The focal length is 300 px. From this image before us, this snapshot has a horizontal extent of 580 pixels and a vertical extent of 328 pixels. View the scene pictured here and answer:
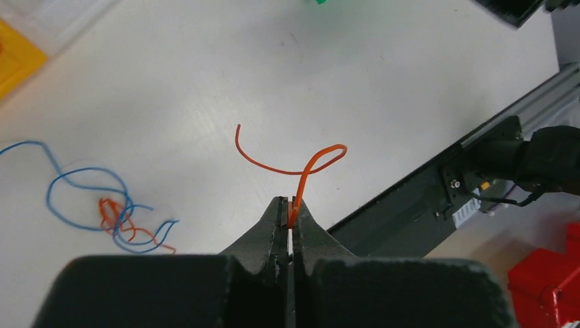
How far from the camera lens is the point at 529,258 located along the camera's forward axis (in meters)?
0.577

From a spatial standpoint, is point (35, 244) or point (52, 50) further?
point (35, 244)

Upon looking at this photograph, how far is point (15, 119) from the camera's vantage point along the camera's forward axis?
25.3 cm

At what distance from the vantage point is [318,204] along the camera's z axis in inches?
15.03

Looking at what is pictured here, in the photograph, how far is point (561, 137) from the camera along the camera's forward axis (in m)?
0.388

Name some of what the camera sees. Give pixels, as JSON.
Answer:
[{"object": "orange wire", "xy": [305, 174]}]

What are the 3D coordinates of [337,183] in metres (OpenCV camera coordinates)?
(0.057, 0.021, 0.389)

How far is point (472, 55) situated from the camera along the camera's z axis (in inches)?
17.98

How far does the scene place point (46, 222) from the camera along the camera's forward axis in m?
0.271

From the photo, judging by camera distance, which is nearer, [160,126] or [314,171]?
[160,126]

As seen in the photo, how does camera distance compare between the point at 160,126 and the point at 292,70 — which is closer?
the point at 160,126

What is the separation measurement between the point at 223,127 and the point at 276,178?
0.281 ft

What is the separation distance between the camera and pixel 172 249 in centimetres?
31.8

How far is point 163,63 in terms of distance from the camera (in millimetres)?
292

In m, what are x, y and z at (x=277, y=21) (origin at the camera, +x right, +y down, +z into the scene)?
(-0.019, -0.164, 0.332)

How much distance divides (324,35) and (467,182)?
0.331m

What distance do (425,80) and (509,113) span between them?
202 millimetres

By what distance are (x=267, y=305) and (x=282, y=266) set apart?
0.082ft
